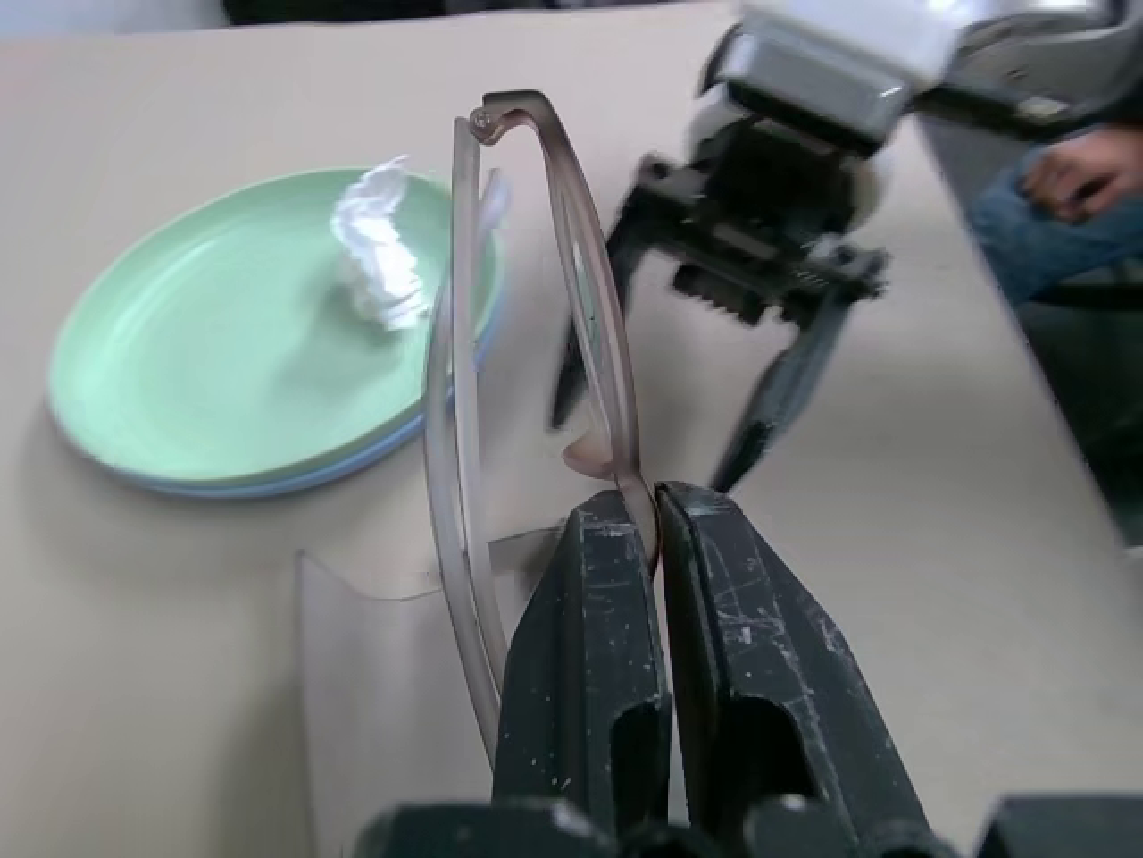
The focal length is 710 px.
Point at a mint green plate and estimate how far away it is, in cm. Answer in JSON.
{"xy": [197, 358], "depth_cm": 31.6}
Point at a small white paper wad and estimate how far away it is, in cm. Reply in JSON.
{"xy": [379, 252], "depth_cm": 29.2}
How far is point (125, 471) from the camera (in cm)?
25.8
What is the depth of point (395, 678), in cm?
23.1
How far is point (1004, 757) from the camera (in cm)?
21.5
